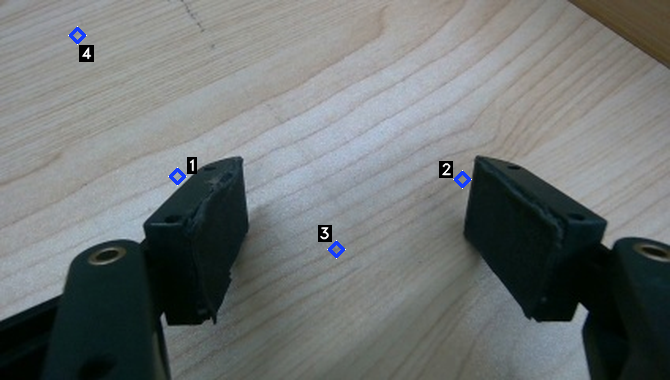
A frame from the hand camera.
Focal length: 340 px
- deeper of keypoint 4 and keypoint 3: Keypoint 4.
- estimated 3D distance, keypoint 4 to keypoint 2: 160 millimeters.
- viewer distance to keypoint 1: 111 millimeters.
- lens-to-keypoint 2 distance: 112 millimeters.
